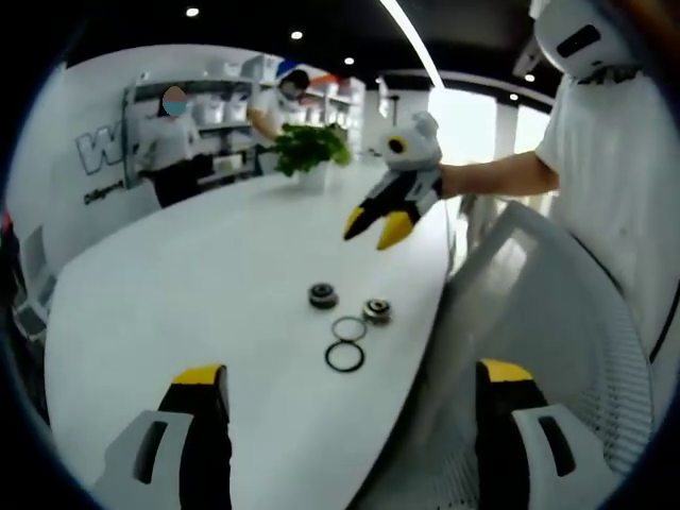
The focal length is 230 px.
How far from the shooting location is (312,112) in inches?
122.21

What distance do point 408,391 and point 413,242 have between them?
36.9 cm

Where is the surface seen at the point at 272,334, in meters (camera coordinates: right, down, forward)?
(-0.097, 0.095, 0.273)

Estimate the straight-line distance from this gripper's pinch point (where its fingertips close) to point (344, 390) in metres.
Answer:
0.123

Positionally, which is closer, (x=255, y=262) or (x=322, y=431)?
(x=322, y=431)

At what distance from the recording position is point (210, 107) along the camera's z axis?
151.7 cm

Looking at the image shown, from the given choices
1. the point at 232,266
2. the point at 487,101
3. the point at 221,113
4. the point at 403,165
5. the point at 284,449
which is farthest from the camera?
the point at 487,101

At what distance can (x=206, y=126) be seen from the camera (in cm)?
158.1

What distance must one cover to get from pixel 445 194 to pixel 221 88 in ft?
9.224

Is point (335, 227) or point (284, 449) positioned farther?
point (335, 227)

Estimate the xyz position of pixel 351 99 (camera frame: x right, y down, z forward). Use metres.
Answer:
(0.076, -3.125, 3.562)

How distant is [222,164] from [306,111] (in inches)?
69.70

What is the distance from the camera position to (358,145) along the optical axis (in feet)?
15.175

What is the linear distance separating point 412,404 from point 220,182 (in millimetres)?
2904

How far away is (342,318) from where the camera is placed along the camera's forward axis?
0.305 metres

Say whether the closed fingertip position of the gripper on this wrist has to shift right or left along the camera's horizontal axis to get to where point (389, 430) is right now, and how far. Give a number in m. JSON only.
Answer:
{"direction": "right", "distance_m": 0.037}

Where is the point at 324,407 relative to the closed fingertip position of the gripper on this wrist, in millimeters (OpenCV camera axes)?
(-26, 88, 76)

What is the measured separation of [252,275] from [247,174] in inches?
108.76

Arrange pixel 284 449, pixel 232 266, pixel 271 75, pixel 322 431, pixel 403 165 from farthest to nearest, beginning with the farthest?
pixel 271 75, pixel 232 266, pixel 403 165, pixel 322 431, pixel 284 449

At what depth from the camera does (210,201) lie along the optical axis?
851 mm

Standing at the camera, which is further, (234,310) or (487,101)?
(487,101)

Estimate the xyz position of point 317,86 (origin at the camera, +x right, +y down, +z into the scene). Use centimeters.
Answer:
(-48.5, -282.2, 283.7)

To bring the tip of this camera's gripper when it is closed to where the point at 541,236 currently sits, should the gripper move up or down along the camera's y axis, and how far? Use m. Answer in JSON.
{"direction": "up", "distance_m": 0.088}

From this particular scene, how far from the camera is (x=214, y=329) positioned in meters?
0.267

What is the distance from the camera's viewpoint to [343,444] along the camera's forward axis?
157mm

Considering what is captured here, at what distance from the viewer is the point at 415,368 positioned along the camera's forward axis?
0.234 m

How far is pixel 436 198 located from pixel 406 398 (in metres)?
0.233
